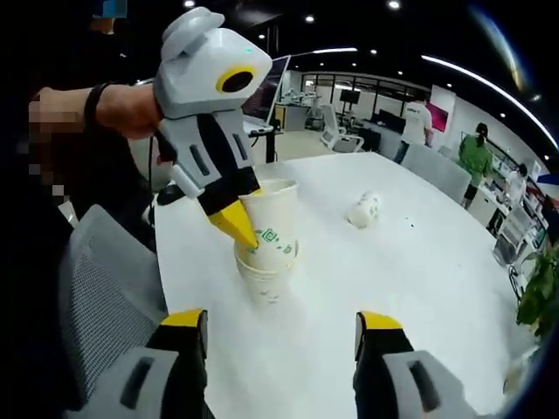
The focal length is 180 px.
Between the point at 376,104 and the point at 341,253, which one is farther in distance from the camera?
the point at 376,104

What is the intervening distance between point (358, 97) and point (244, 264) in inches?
172.95

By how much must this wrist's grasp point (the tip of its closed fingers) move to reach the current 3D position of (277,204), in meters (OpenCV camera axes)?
(-0.014, -0.071, 0.028)

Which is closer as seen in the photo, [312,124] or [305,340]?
[305,340]

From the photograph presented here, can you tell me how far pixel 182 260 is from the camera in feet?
1.004

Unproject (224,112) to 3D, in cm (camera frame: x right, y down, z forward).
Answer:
(-5.2, -10.5, 14.5)

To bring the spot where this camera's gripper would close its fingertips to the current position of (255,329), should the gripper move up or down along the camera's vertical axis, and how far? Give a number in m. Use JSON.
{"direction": "down", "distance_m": 0.093}

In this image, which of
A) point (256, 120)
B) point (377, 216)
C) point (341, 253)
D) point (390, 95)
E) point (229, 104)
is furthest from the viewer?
point (390, 95)

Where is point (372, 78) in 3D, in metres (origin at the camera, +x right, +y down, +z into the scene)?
(2.670, -4.213, 3.549)

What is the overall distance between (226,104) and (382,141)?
13.850ft

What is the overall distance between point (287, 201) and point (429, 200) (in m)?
0.775

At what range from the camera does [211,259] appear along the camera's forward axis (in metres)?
0.315

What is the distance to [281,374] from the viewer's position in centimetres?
17.4

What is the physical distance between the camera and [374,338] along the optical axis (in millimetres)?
67

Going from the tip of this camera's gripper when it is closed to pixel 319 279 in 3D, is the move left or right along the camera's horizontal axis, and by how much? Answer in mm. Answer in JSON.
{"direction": "right", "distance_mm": 55}

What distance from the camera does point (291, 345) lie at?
0.209 meters

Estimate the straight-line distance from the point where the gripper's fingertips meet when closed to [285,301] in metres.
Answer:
0.149

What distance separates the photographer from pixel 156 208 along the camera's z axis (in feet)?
1.408

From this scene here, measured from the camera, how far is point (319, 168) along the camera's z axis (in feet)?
2.230

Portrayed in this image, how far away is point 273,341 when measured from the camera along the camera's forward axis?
212 millimetres

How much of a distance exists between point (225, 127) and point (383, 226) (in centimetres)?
42.9

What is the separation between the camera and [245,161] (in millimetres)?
162

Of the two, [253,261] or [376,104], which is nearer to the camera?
[253,261]

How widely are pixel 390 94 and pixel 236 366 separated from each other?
5884 millimetres

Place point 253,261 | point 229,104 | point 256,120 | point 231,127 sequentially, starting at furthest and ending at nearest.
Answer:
point 256,120
point 253,261
point 231,127
point 229,104

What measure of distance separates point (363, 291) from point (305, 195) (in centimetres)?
30.5

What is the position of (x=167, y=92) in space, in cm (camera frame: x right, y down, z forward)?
(-7.7, -8.9, 8.4)
